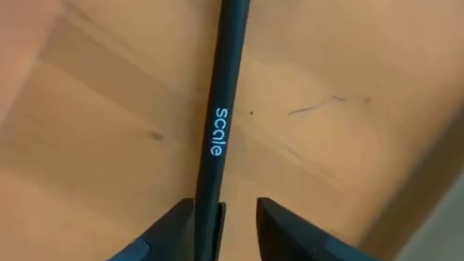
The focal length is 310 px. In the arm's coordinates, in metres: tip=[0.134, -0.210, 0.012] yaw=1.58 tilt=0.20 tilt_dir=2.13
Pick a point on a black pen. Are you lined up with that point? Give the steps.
Black pen: pixel (218, 130)
Going straight down, the gripper lands at: (218, 194)
Offset right in the picture ≈ -0.001 m
Offset up in the picture ≈ 0.027 m
Picture right, in the arm's axes = (cos(yaw), sin(yaw)) = (cos(1.58), sin(1.58)) = (-0.009, 1.000)
Picture up, in the arm's axes = (-sin(yaw), cos(yaw)) = (-1.000, -0.009)
Move = offset right × picture right + offset up × picture up = -0.001 × (-0.009, 1.000) + 0.027 × (-1.000, -0.009) = (-0.027, -0.001) m
Goal = tip + move = (0.134, -0.210) + (-0.027, -0.001) = (0.107, -0.211) m
Length of the move = √((-0.027)² + (-0.001)²) = 0.027 m
Lined up (within 0.02 m)? 0.027 ≥ 0.02, so no
